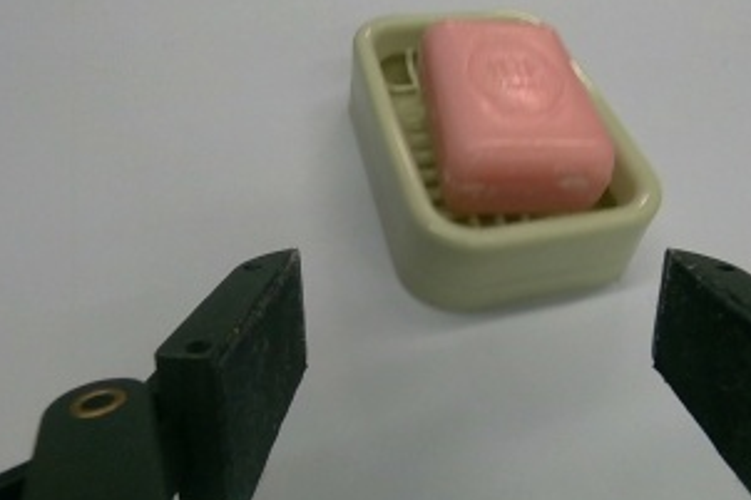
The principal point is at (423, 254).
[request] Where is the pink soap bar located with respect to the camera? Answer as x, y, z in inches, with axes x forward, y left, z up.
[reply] (6.4, -1.1, 1.6)
